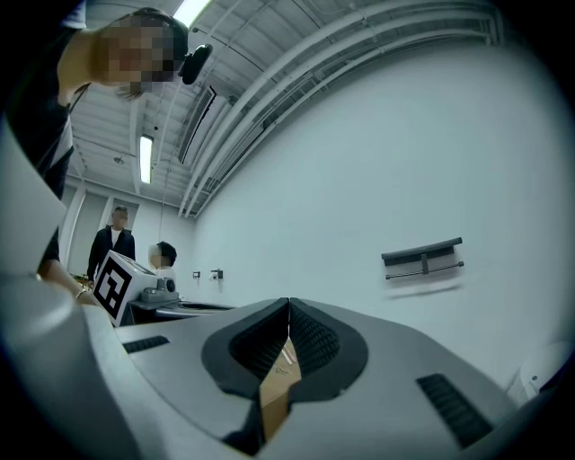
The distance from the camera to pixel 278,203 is 3.3 feet.
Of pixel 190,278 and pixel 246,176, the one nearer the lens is pixel 246,176.
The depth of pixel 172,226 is 9.1 feet.
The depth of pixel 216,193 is 7.6 feet.
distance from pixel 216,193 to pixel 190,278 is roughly 6.9 feet
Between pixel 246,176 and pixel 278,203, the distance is 2.7 feet.
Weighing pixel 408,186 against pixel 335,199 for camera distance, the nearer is pixel 408,186.
